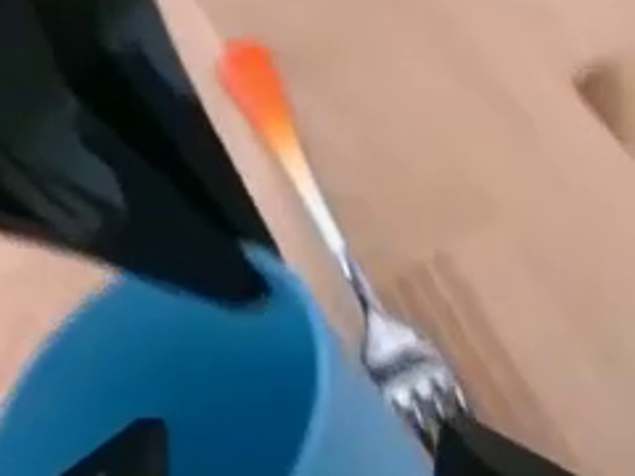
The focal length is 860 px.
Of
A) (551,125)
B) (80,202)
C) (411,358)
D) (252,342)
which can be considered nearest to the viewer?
(80,202)

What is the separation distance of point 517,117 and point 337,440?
0.20 m

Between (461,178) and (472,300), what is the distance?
4.5 centimetres

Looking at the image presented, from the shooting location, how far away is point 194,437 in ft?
0.60

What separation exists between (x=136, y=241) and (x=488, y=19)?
0.22 m

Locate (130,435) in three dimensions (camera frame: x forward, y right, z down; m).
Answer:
(0.096, -0.022, 0.023)

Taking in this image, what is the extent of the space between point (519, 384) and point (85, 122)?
17.3 cm

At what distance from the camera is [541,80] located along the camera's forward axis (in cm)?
31.1

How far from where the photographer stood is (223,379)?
181mm

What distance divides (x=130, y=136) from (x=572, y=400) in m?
0.17

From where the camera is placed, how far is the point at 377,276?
0.963 ft

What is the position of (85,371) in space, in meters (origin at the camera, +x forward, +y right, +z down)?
(0.171, -0.048, 0.027)

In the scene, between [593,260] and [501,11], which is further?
[501,11]

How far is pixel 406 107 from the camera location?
0.32m

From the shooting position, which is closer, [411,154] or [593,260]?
[593,260]

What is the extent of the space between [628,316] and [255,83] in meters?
0.16

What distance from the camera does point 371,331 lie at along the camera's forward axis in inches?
11.10

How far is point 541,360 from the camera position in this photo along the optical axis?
0.27 metres

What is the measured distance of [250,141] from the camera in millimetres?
331

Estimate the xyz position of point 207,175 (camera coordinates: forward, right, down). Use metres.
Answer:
(0.155, -0.020, -0.011)

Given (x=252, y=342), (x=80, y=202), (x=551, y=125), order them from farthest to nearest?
(x=551, y=125)
(x=252, y=342)
(x=80, y=202)

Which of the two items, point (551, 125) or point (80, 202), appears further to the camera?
point (551, 125)

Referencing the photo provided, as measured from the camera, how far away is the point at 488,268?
284mm
